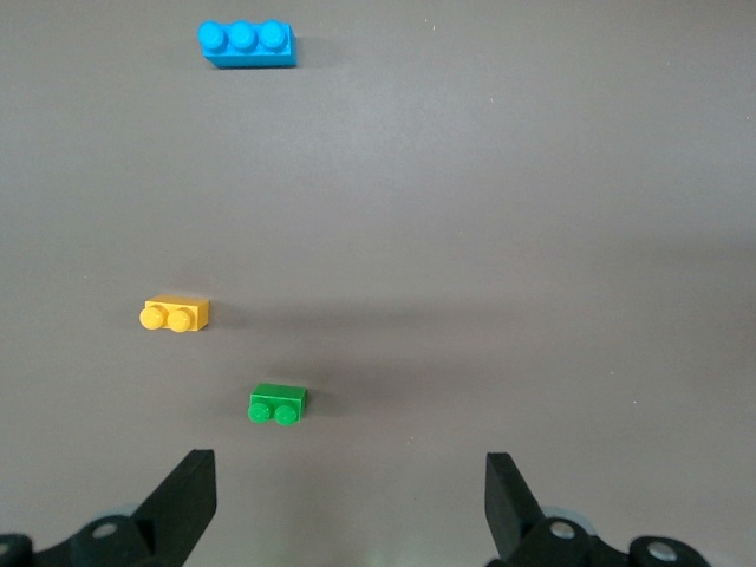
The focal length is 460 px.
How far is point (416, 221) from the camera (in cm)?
55.6
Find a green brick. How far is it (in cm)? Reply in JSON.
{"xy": [279, 402], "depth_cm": 56.0}
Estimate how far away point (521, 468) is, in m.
0.619
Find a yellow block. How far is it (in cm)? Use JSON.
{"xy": [177, 313], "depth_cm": 52.8}
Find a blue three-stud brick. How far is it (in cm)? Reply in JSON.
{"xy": [240, 44], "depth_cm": 46.9}
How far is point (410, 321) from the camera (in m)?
0.580
